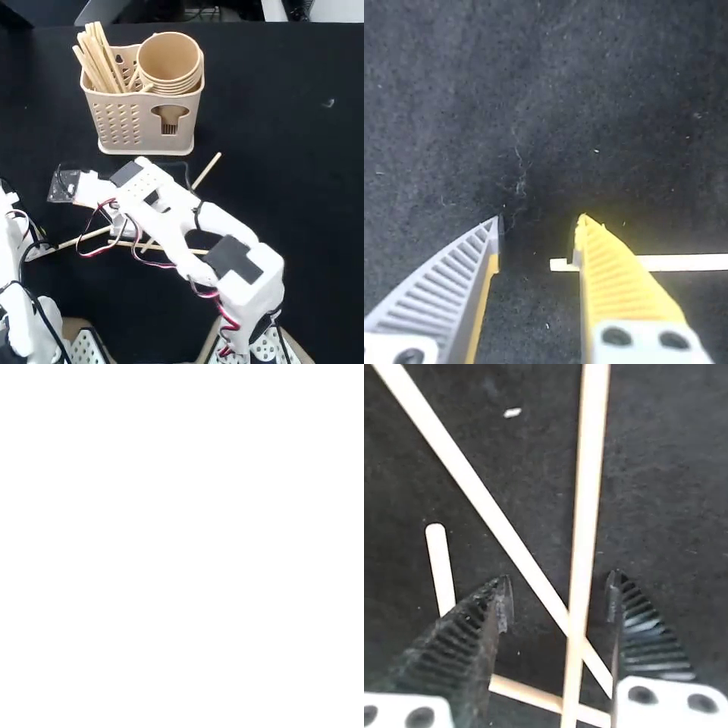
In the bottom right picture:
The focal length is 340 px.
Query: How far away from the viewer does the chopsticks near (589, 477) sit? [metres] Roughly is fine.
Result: approx. 0.10 m
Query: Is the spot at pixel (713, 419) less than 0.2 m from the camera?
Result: yep
